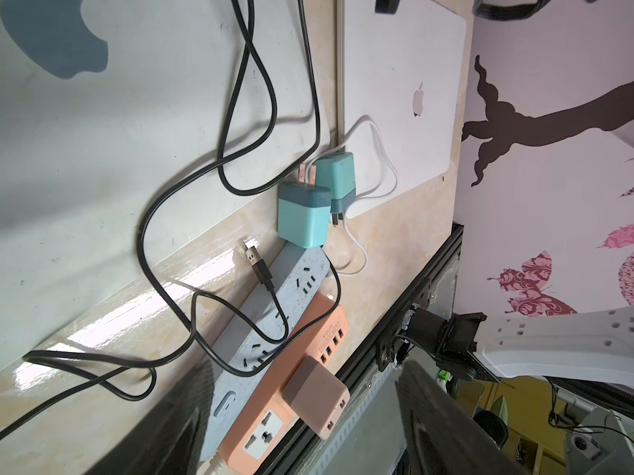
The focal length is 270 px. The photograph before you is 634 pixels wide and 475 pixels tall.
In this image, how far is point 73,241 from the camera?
11.8 centimetres

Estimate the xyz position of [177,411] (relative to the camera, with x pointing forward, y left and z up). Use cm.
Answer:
(7.1, 3.8, -4.4)

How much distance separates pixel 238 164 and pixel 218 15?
0.255 ft

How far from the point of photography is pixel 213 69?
0.148 m

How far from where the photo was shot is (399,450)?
2.401ft

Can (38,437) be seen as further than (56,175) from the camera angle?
Yes

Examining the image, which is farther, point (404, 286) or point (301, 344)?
point (404, 286)

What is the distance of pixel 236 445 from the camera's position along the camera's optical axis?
21.4 cm

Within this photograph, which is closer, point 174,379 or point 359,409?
point 174,379

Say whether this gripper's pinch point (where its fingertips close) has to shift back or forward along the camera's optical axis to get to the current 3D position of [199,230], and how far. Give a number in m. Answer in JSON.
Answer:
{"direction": "forward", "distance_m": 0.068}

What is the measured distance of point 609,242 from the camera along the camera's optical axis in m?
0.555

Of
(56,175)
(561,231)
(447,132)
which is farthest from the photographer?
(561,231)

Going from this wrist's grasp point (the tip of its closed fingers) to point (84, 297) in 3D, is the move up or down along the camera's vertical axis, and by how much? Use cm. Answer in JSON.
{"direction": "up", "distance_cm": 2.0}

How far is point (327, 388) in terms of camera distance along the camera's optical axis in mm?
229

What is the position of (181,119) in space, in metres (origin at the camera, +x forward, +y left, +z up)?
(0.142, 0.075, 0.062)

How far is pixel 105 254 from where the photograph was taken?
0.426ft

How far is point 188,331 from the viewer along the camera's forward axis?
0.190 m

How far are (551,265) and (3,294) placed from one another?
2.774 feet

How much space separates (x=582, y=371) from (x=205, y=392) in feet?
1.226

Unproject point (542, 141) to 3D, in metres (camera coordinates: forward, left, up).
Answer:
(0.551, -0.448, 0.180)

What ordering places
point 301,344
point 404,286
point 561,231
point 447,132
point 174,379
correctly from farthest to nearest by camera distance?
point 561,231
point 404,286
point 447,132
point 301,344
point 174,379

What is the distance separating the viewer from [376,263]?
393 millimetres

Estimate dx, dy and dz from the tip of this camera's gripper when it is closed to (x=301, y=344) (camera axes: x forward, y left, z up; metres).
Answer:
(0.166, 0.011, -0.050)

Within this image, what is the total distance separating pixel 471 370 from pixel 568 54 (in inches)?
20.95

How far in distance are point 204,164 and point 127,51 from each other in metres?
0.060

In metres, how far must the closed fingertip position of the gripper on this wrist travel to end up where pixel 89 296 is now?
0.116

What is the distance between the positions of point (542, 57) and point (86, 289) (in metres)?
0.727
